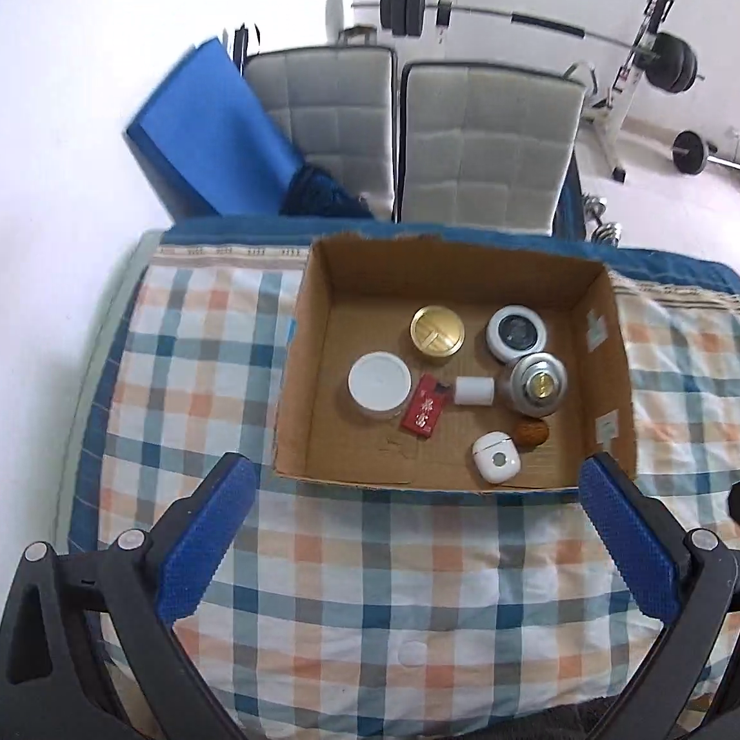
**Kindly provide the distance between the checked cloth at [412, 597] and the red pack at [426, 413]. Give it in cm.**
The distance is about 21.0 centimeters.

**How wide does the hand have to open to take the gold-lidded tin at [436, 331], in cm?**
Around 6.6 centimeters across.

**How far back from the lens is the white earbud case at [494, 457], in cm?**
Somewhere near 40.7 centimeters.

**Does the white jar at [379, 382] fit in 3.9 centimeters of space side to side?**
No.

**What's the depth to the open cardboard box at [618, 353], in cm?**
38.9 centimeters, roughly.

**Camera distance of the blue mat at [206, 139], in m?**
Its depth is about 0.632 meters.

